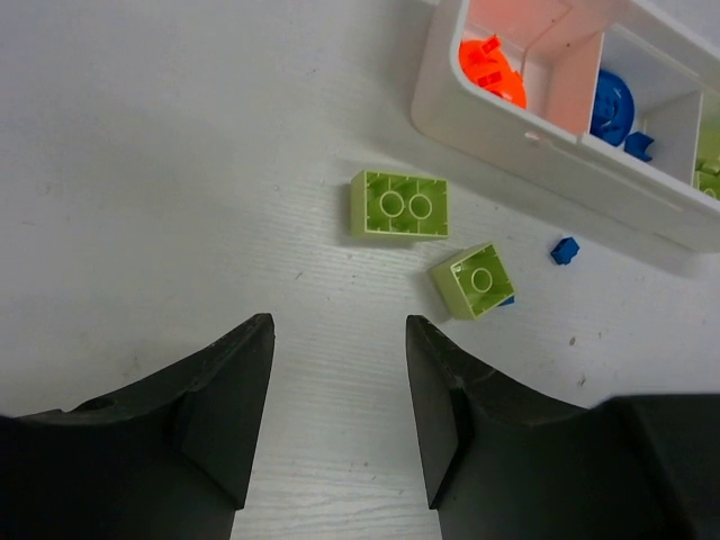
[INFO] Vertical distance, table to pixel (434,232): 2.1 cm
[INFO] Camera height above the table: 21.7 cm
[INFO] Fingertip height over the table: 7.4 cm
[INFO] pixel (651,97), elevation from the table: 2.3 cm
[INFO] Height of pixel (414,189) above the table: 2.1 cm
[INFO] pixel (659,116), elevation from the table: 1.8 cm
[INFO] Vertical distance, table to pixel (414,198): 2.0 cm
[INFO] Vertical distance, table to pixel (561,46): 2.1 cm
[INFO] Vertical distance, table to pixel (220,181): 0.0 cm
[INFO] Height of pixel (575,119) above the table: 3.3 cm
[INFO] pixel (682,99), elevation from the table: 3.2 cm
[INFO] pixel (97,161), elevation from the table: 0.0 cm
